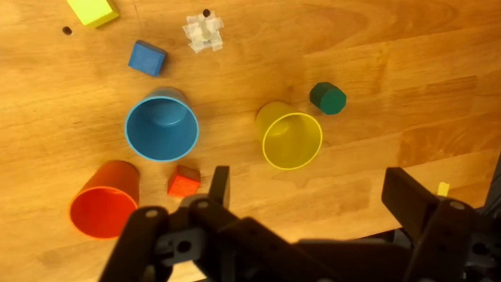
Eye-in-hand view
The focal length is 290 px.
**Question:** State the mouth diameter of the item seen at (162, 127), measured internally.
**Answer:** about 7.3 centimeters

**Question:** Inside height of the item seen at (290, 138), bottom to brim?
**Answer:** about 8.3 centimeters

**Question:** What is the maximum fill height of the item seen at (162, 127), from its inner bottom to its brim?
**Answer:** about 8.1 centimeters

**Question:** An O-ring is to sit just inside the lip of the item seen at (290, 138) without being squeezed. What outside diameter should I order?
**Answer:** about 7.3 centimeters

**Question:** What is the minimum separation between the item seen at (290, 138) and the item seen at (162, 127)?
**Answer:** about 7.5 centimeters

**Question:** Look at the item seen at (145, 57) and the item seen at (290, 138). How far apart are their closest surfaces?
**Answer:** about 13.5 centimeters

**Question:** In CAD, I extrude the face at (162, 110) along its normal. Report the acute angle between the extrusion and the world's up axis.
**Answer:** about 3°

